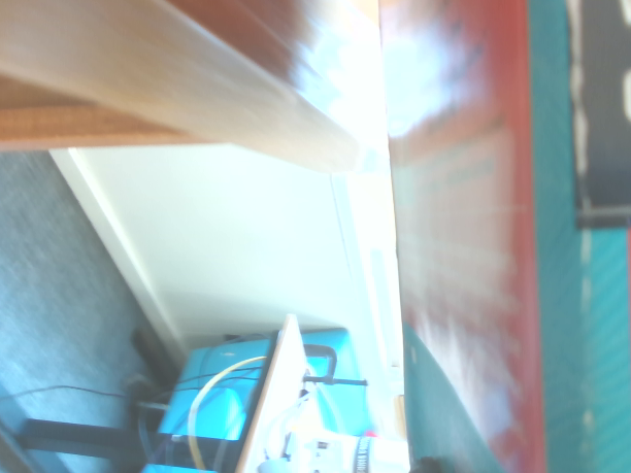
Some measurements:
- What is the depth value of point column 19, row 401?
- Around 1.90 m.
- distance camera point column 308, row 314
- Around 2.56 m.
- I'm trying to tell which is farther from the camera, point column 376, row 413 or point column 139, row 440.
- Point column 376, row 413.
